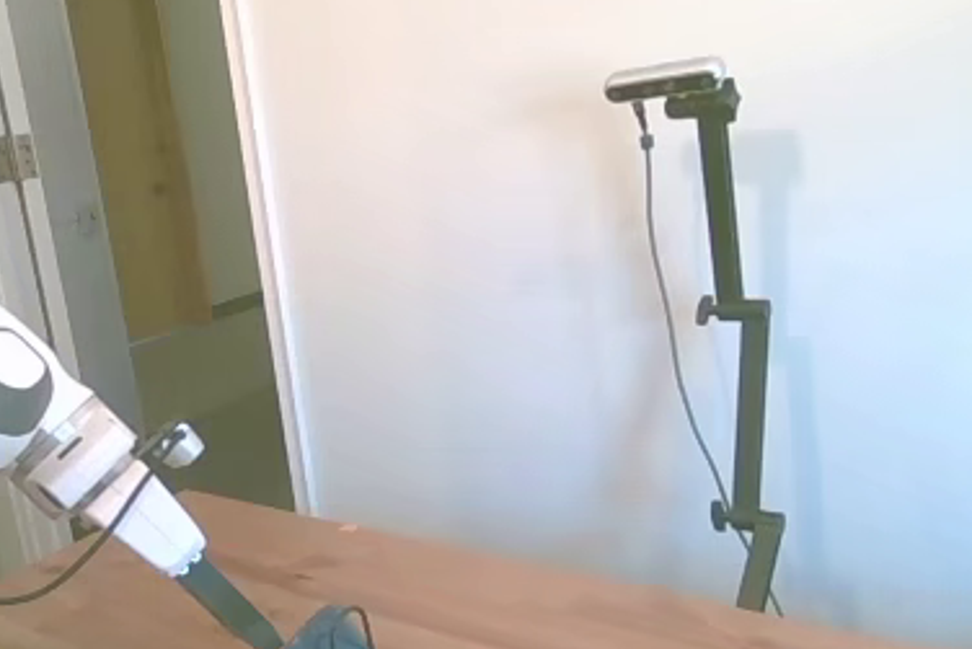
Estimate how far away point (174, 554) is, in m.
0.674
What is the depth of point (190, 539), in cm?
67.8
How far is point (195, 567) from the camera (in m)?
0.713
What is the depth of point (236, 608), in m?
0.727
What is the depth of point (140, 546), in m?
0.669
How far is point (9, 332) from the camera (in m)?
0.684
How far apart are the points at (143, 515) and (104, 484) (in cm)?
3.5
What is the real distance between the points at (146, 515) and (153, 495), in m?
0.014
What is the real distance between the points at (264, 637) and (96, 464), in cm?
18.0
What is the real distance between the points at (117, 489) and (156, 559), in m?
0.053
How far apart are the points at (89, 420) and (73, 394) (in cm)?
2.4
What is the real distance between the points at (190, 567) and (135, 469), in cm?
8.3
